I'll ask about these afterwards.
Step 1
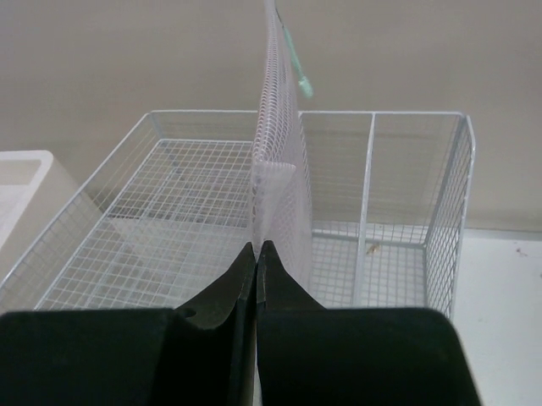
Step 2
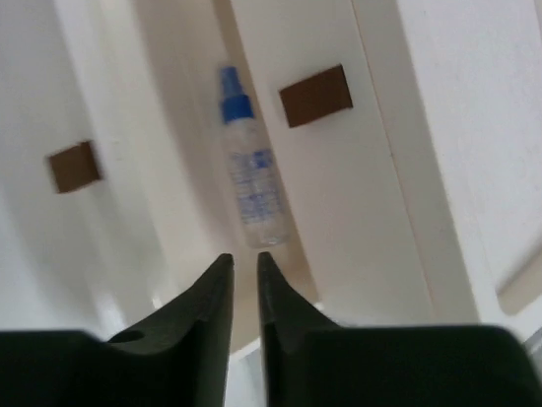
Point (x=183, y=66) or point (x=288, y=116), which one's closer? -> Point (x=288, y=116)
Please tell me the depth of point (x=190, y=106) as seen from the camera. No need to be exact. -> 28 centimeters
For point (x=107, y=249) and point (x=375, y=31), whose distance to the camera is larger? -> Point (x=107, y=249)
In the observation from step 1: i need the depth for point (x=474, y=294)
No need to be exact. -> 47 centimeters
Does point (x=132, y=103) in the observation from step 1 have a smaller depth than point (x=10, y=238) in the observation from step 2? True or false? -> False
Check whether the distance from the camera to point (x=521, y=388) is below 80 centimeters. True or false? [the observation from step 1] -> True
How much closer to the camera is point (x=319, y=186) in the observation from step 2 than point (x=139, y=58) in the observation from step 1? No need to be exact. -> 22 centimeters
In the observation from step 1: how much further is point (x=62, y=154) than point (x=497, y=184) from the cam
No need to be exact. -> 15 centimeters
